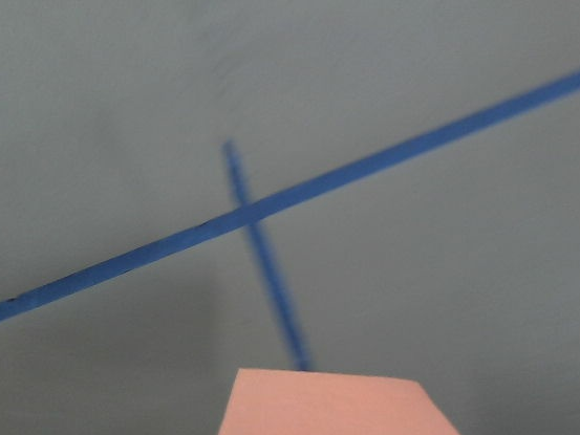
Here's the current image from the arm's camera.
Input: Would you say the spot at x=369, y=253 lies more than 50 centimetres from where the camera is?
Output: no
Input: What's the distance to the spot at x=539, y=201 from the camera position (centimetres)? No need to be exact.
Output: approx. 25 centimetres
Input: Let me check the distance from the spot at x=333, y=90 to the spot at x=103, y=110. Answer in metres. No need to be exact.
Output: approx. 0.11 metres
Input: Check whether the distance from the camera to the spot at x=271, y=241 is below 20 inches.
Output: yes
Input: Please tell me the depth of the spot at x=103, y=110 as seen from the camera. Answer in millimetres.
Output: approx. 244 millimetres
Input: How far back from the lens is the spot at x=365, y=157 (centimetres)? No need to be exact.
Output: approx. 25 centimetres
